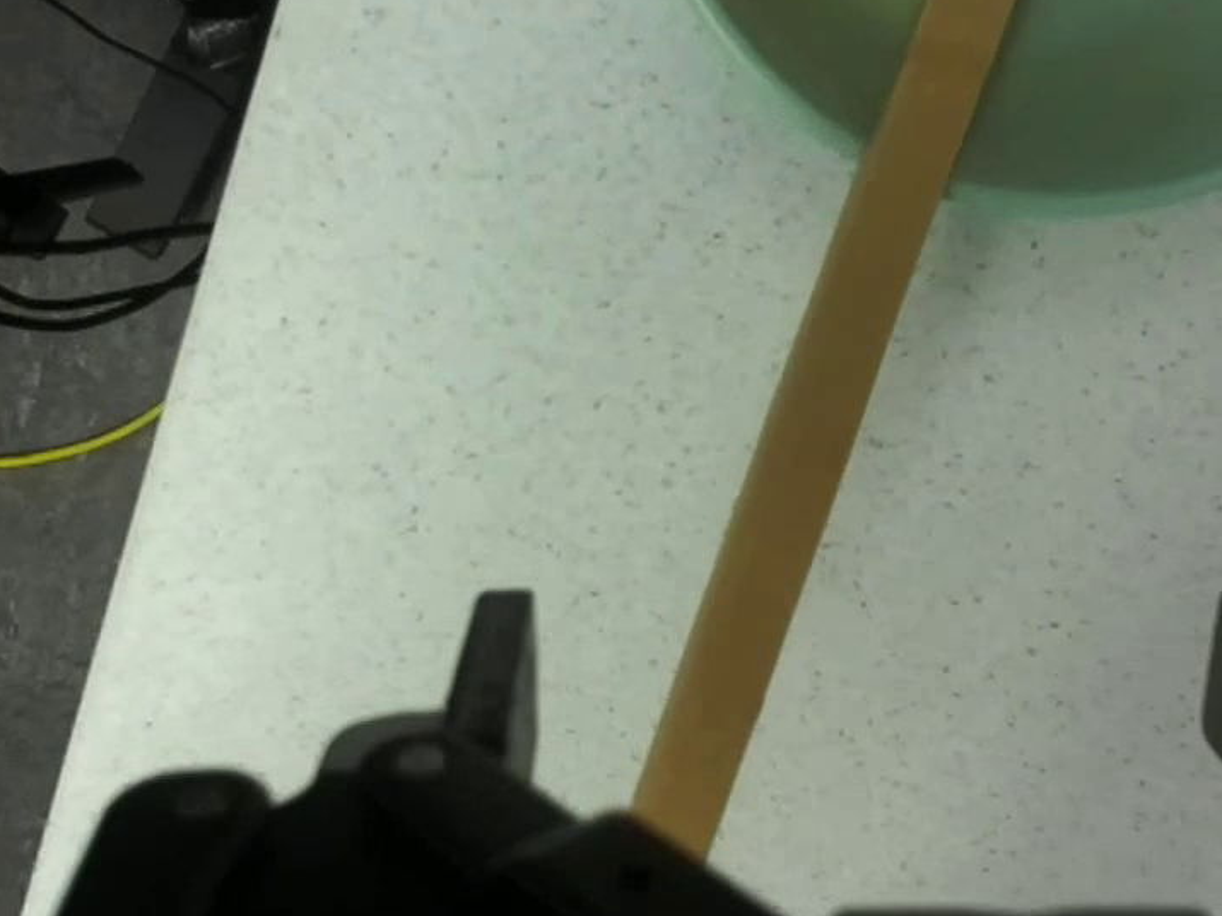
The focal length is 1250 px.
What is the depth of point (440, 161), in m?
0.31
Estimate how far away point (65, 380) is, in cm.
131.4
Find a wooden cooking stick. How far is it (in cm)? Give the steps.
Position in the image: (776, 525)
Edges: (800, 325), (882, 355)
Size in the image = √((882 - 800)² + (355 - 325)²) = 87 px
Physical size ≈ 1.5 cm
Distance = focal length × physical size / size in the image = 1250 × 1.5 / 87 = 21.6 cm
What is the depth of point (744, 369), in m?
0.33
